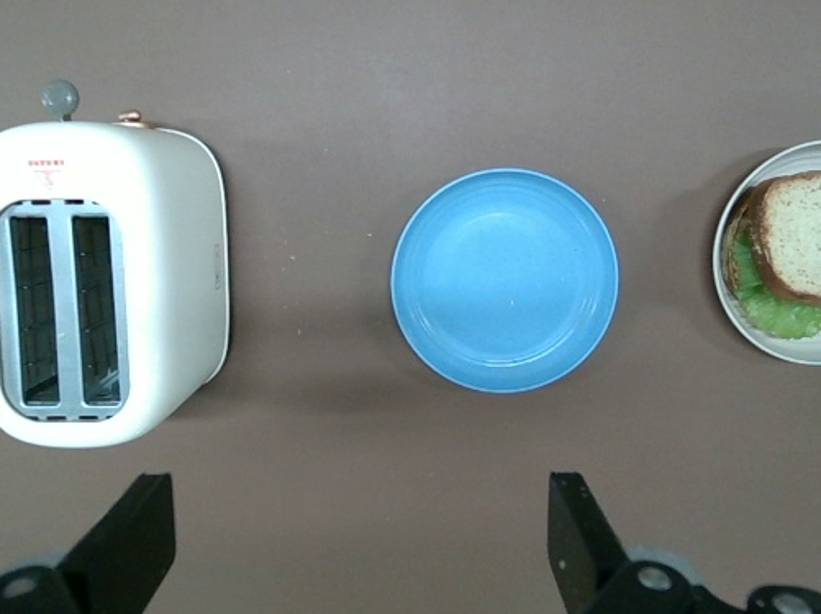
1. What's the spacing between the jaw tips and the blue plate at (505,279)?
A) 0.424 m B) 0.269 m C) 0.170 m
A) 0.424 m
2. Distance, please: fingertips to the toaster at (97,297).
A) 0.210 m B) 0.346 m
B) 0.346 m
